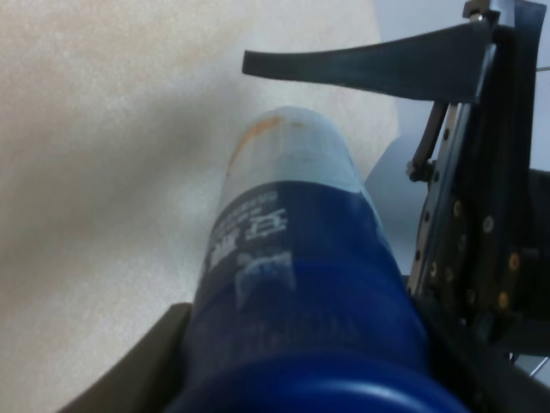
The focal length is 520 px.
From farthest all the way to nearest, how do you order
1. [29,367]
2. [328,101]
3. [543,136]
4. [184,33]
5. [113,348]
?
[543,136]
[328,101]
[184,33]
[113,348]
[29,367]

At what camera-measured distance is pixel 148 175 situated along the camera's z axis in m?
0.356

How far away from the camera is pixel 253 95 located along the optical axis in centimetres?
45.0

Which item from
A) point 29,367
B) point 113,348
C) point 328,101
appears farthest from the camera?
point 328,101

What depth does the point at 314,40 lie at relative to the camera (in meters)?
0.531

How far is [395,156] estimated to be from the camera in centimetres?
73.5

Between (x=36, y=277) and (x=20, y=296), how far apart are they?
0.013m

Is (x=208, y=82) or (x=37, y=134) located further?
(x=208, y=82)

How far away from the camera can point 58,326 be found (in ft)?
0.994

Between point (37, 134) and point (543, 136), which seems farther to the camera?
point (543, 136)

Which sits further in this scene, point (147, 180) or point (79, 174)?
point (147, 180)

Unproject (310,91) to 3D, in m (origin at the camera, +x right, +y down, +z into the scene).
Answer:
(0.036, -0.112, 0.525)

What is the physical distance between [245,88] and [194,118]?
2.71 inches

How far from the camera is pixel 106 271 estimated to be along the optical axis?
0.329 meters

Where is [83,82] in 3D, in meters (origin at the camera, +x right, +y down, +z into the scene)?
(-0.115, -0.073, 0.317)

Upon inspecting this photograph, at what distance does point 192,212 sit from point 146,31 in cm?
13.0

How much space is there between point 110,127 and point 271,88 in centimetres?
18.0

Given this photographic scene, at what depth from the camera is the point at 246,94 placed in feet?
1.450

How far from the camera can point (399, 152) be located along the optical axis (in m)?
0.740

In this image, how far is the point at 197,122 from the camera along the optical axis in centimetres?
39.4

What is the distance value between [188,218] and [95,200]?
79 mm

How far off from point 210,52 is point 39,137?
6.29 inches

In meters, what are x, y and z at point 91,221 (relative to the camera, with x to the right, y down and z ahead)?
(-0.111, 0.011, 0.321)
